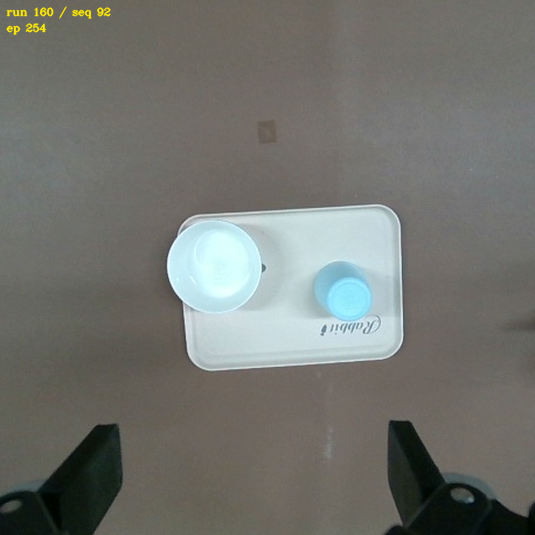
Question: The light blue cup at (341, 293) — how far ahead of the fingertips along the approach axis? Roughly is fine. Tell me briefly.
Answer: I'd say 39 cm.

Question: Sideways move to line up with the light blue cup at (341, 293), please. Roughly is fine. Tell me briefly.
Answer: Something like 8 cm to the right.

